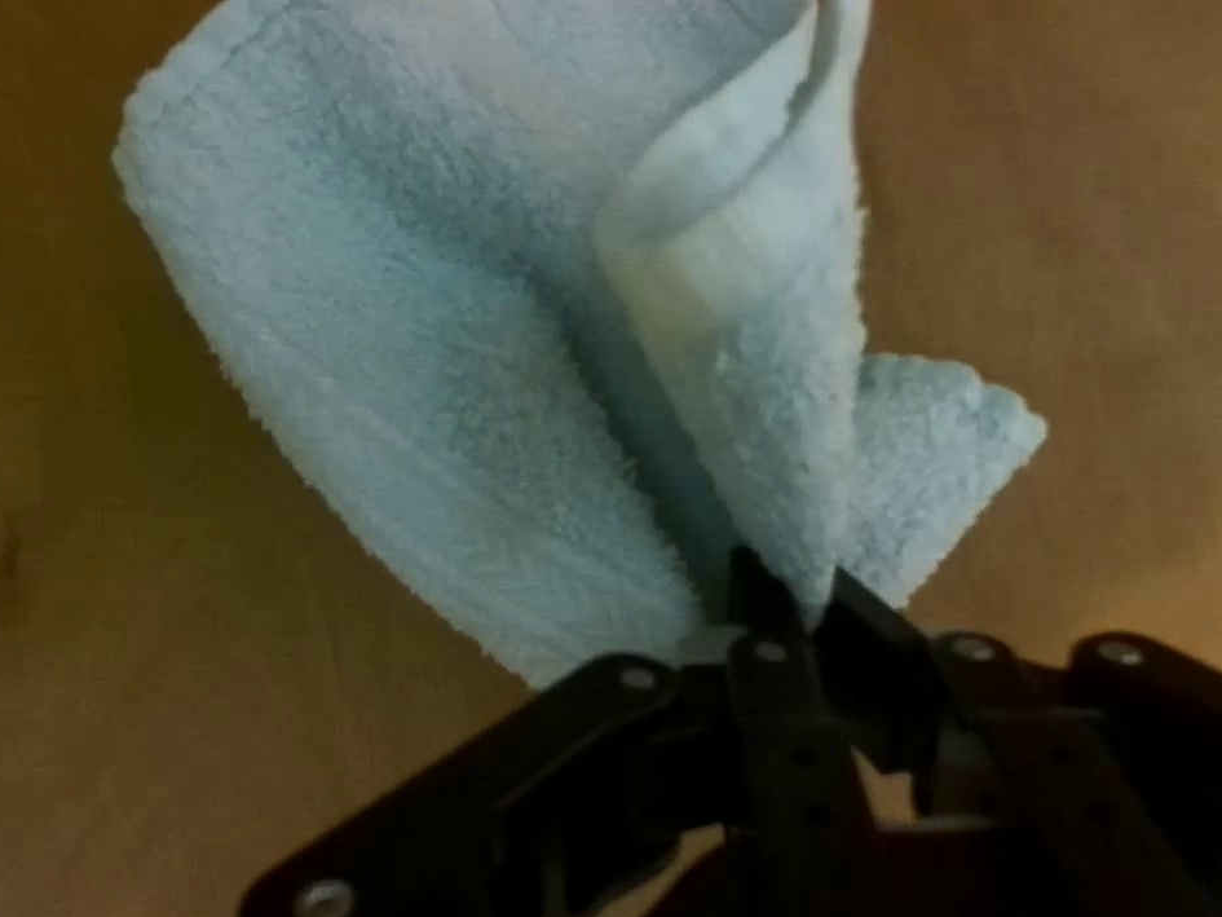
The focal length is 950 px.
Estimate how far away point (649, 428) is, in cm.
16.4
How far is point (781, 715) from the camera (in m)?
0.10
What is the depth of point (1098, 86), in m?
0.19
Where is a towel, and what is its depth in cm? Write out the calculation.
Location: (494, 204)
Edges: (265, 425), (856, 179)
Apparent span = √((856 − 265)² + (425 − 179)²) = 640 px
Real span ≈ 10.9 cm
Distance from the camera = focal length × real span / apparent span = 950 × 10.9 / 640 = 16.2 cm
